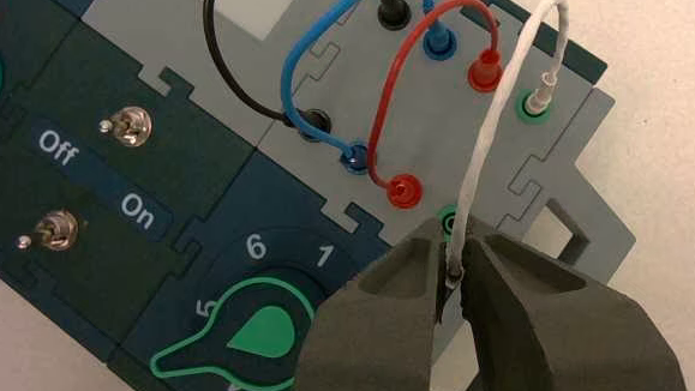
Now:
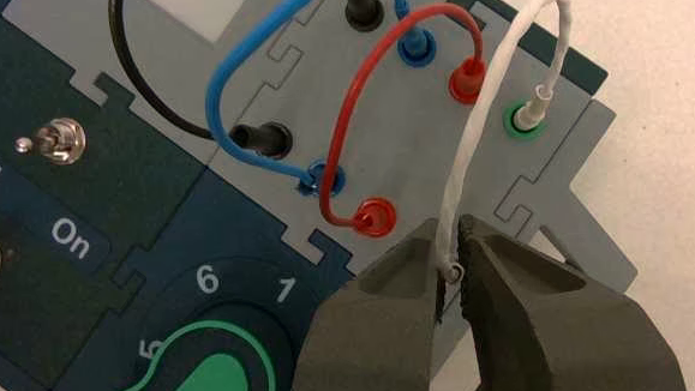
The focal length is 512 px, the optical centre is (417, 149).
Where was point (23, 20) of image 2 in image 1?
[99, 23]
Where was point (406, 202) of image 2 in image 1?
[431, 180]
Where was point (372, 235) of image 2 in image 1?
[402, 207]
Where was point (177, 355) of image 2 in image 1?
[233, 308]
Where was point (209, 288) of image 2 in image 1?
[257, 254]
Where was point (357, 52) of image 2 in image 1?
[388, 47]
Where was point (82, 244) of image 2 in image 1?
[147, 216]
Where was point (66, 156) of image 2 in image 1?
[134, 139]
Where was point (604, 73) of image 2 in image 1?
[604, 65]
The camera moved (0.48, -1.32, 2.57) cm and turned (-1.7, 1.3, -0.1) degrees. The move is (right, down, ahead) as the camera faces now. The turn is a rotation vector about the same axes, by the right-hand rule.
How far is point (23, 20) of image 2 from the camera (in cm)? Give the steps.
Same point in image 1: (99, 23)
Lens distortion: small
With the camera's turn undone = (99, 23) rotated by (1.7, -1.3, 0.1) degrees = (80, 4)
Shift in x = 80 - 23 = 57 px
Pixels from centre = 80 - 417 = -337 px
Depth = (focal length * move right - pixels from centre * move ahead) / shift = (512 * 0.48 - (-337) * 2.57) / 57 = (245.76 - (-866.09)) / 57 = 1111.85 / 57 = 19.5 cm
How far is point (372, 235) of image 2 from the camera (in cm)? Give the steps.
Same point in image 1: (402, 207)
Lens distortion: small
With the camera's turn undone = (402, 207) rotated by (1.7, -1.3, 0.1) degrees = (390, 192)
Shift in y = 192 - 235 = -43 px
Pixels from centre = 192 - 149 = 43 px
Depth = (focal length * move down - pixels from centre * move ahead) / shift = (512 * (-1.32) - 43 * 2.57) / (-43) = (-675.84 - 110.51) / (-43) = -786.35 / (-43) = 18.3 cm
